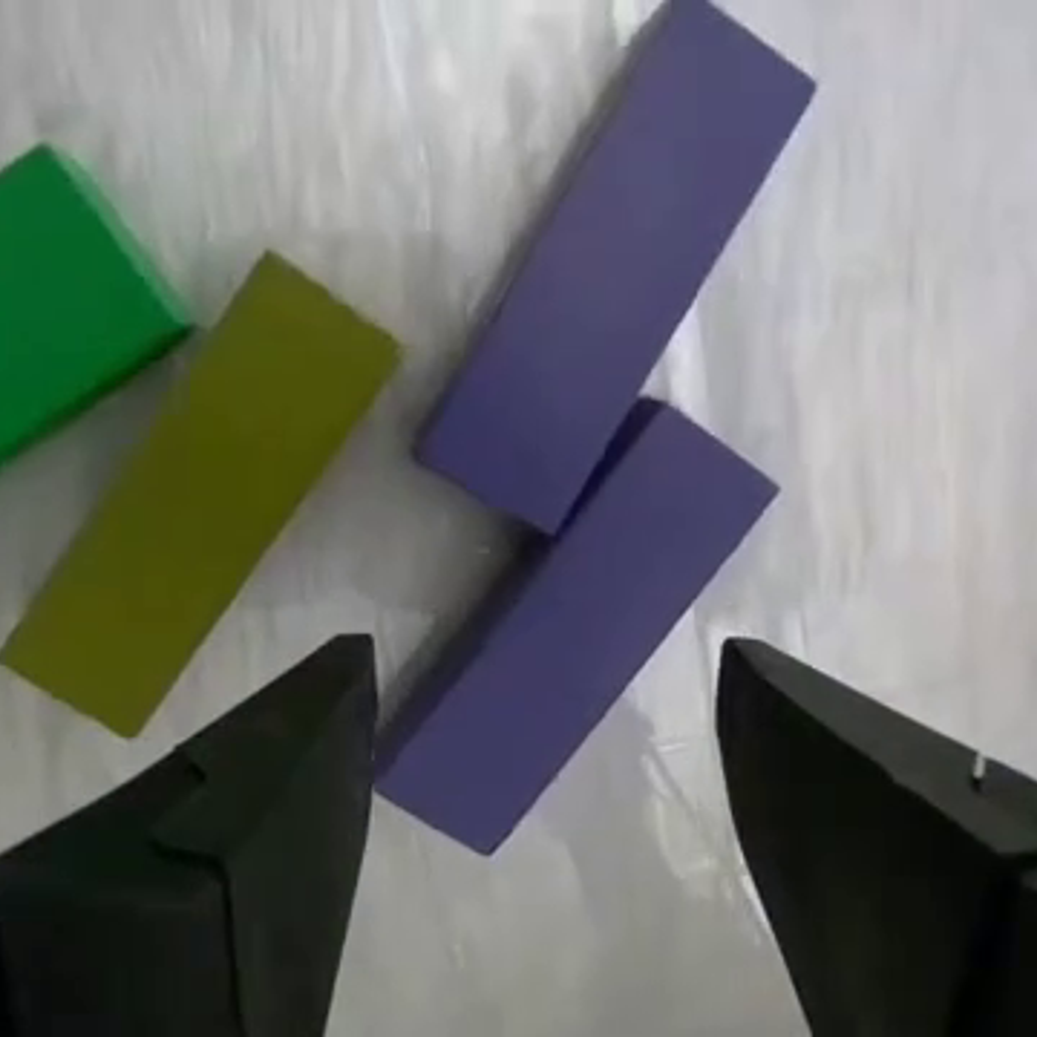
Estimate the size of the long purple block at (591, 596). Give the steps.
Actual size ≈ 7.5 cm
Endpoints: (421, 816), (714, 439)
Size in pixels = √((714 − 421)² + (816 − 439)²) = 477 px
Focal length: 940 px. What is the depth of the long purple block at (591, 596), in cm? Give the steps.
Distance = focal length × actual size ÷ size in pixels = 940 × 7.5 ÷ 477 = 14.8 cm
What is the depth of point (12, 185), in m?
0.120
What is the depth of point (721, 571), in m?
0.161
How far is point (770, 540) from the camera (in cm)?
16.1
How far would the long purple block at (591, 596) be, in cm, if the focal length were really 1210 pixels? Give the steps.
Distance = focal length × actual size ÷ size in pixels = 1210 × 7.5 ÷ 477 = 19.0 cm
